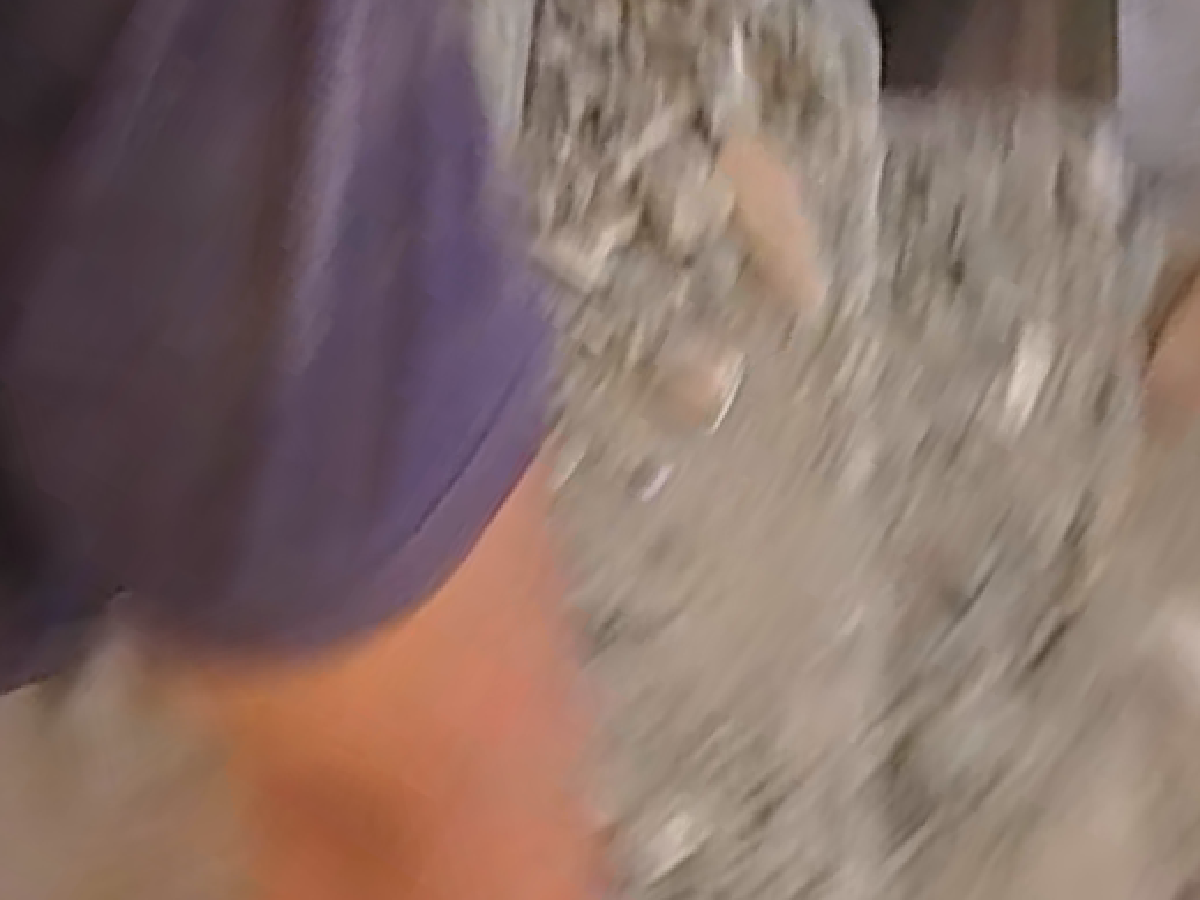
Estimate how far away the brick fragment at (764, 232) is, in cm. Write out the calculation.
Opposite edges: (736, 130), (808, 313)
Real span ≈ 14.4 cm
Apparent span = sqrt((808 - 736)^2 + (313 - 130)^2) = 197 px
Focal length ≈ 1370 px
Depth = focal length * real span / apparent span = 1370 * 14.4 / 197 = 100.1 cm
